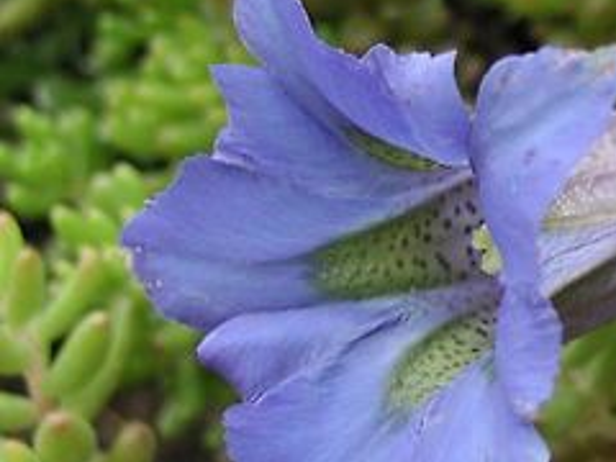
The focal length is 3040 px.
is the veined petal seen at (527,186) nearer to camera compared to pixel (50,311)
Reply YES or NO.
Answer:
YES
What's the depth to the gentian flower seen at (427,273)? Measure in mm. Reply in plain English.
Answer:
229 millimeters from the camera.
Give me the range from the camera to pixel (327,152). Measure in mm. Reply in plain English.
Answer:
About 223 millimeters from the camera.
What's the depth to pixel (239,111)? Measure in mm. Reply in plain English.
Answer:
Its depth is about 220 millimeters.
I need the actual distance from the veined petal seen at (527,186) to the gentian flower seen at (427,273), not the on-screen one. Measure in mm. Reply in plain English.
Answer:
Estimated: 30 millimeters.
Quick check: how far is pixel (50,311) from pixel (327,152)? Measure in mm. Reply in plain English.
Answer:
Looks like 38 millimeters.
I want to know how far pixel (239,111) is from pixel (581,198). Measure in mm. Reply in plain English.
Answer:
approx 26 millimeters
